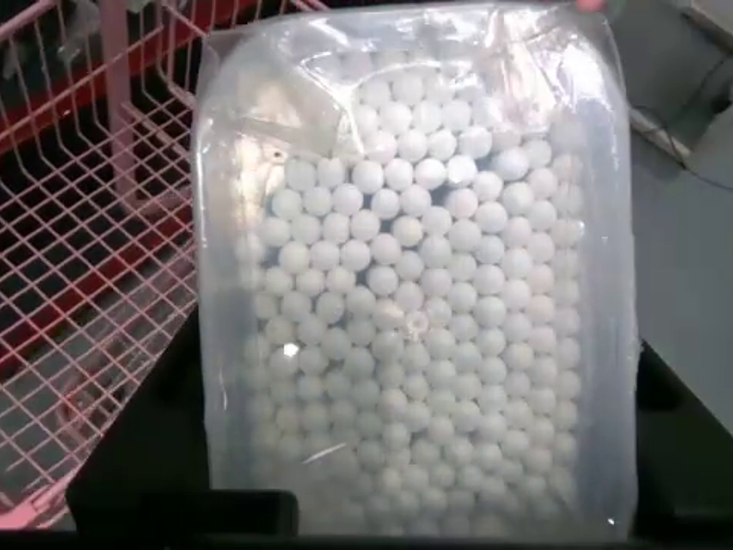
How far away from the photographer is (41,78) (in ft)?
2.144

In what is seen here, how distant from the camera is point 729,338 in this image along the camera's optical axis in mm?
1319

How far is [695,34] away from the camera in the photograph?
1765 millimetres

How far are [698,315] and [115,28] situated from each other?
141.3 cm

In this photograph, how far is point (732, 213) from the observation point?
1.471 m

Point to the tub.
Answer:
(411, 275)

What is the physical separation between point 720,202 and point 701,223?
0.111 m

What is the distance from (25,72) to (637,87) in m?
1.660

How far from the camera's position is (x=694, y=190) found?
147.4cm

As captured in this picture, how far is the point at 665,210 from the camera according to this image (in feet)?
4.674

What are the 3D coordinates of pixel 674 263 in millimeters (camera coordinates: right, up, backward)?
(809, 30, -1364)

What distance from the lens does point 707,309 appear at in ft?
4.375

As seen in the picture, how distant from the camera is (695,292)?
1345 mm

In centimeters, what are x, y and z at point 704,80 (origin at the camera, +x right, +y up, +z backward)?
(110.3, 63.8, -169.4)
